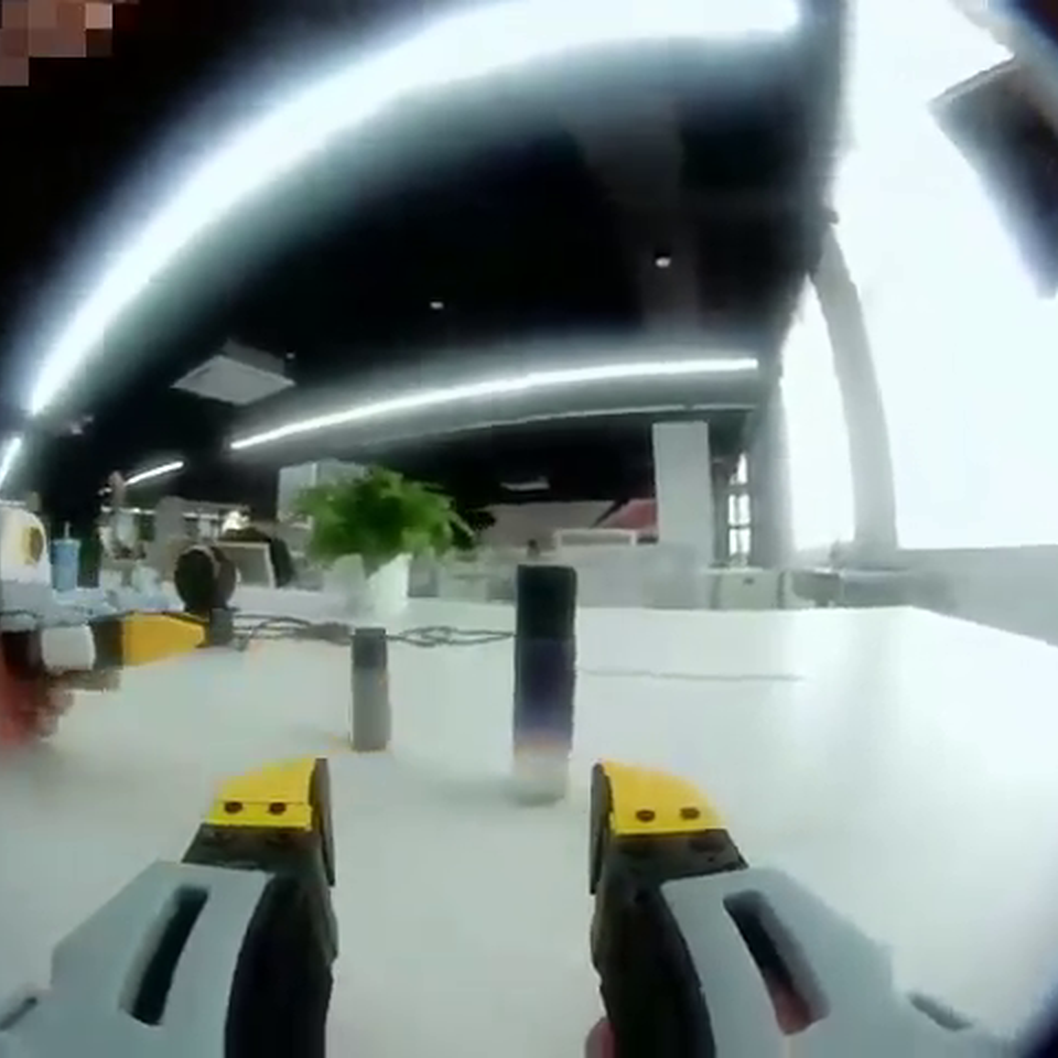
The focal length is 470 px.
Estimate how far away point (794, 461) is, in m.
3.08
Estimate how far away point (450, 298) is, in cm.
285.9
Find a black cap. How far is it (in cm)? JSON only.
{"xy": [547, 589], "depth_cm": 21.4}
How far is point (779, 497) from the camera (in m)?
3.56
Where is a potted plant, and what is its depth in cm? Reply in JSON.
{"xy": [375, 519], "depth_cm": 89.2}
